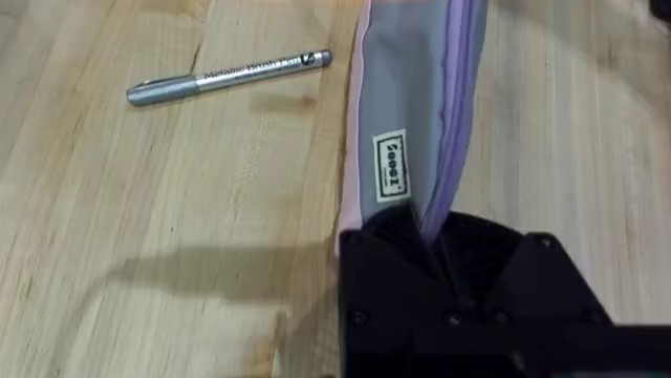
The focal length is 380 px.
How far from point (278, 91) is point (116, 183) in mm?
123

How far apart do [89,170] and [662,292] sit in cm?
41.0

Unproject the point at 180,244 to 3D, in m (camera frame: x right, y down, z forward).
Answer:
(-0.095, 0.032, 0.240)

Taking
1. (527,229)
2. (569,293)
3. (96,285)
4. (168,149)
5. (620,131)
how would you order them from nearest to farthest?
(569,293) → (96,285) → (168,149) → (527,229) → (620,131)

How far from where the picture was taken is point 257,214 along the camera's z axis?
25.2cm

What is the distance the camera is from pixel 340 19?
0.301 metres

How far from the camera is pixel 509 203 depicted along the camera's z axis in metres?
0.283

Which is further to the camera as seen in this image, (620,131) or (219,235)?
(620,131)

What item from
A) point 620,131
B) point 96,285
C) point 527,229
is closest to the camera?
point 96,285

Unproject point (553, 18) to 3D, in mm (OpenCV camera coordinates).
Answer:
(194, -153, 336)

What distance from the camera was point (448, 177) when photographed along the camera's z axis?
175 millimetres

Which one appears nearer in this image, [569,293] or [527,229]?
[569,293]

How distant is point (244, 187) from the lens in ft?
0.837

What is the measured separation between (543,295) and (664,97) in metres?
0.323

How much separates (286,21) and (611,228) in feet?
0.964

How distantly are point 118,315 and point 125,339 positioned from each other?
0.047ft

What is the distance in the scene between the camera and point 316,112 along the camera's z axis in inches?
10.91

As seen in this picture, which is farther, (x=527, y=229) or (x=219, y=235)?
(x=527, y=229)

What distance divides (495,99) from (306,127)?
15.4 cm

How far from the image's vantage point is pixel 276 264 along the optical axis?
0.246 m

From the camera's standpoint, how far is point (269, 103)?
0.898ft

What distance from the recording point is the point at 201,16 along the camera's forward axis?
0.283 meters

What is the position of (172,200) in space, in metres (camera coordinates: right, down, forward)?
(-0.103, 0.005, 0.246)
